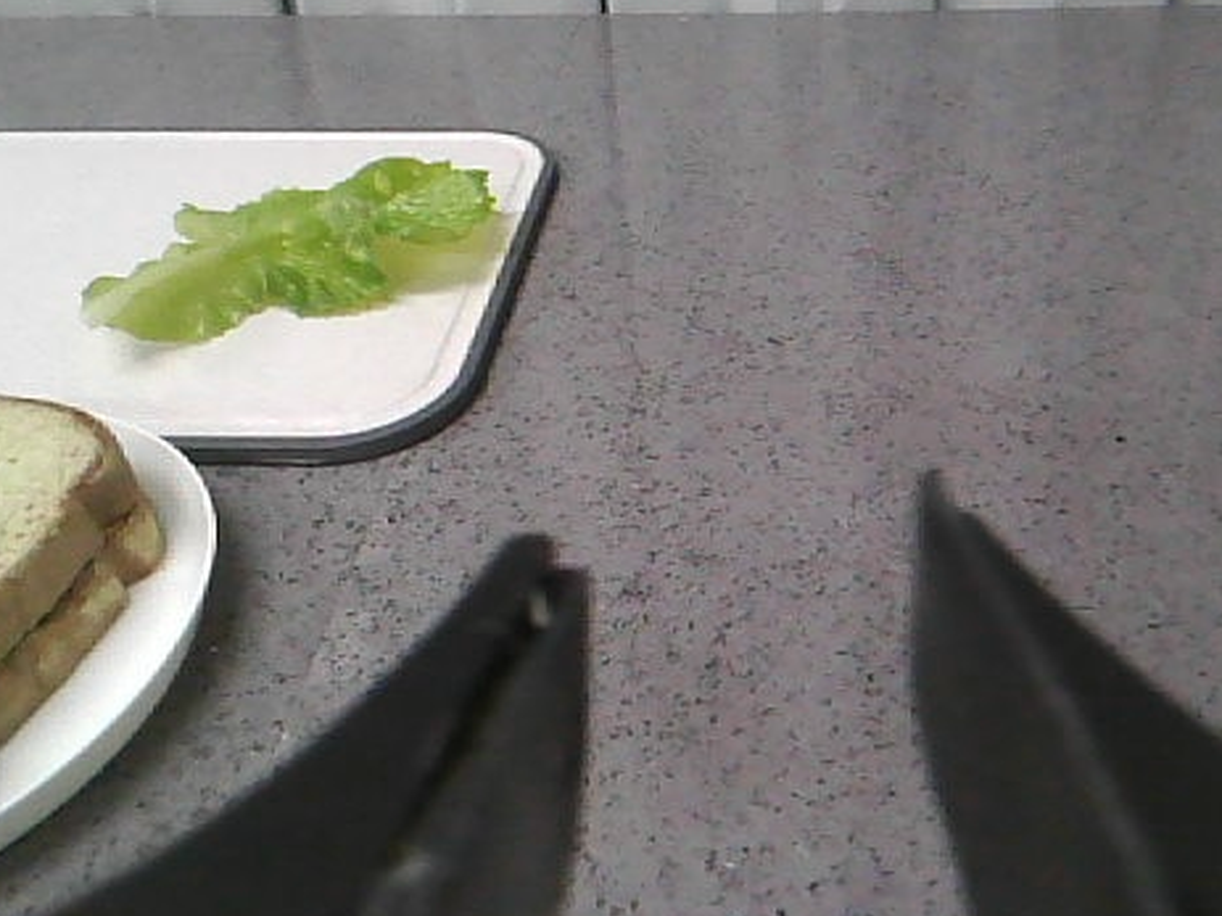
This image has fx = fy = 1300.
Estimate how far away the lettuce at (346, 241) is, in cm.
46.8
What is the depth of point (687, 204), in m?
0.579
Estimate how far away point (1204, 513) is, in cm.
39.5
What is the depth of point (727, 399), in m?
0.451
